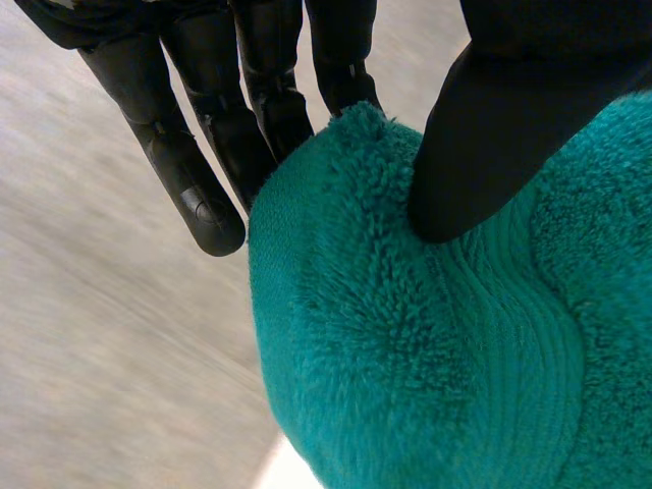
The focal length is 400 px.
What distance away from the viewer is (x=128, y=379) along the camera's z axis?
55.1 cm

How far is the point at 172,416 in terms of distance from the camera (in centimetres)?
56.6

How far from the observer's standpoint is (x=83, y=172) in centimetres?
58.1

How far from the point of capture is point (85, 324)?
0.54m

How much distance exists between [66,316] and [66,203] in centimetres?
16.0

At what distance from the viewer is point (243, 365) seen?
2.065ft

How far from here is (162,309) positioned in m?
0.59

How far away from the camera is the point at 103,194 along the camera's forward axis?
1.928 feet

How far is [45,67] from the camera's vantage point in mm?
586

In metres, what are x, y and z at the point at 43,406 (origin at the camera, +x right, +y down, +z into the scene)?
(-0.358, 0.201, 0.500)

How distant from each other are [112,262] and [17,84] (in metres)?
0.29

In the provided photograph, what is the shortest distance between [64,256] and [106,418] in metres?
0.23

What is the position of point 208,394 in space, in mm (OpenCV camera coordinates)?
(-177, 219, 594)

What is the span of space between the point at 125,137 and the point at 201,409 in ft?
1.42

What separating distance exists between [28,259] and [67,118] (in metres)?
0.21

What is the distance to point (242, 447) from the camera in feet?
1.97

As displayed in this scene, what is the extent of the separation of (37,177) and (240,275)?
31.8 cm

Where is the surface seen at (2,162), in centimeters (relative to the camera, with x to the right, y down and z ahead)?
(-44.0, -11.6, 53.8)
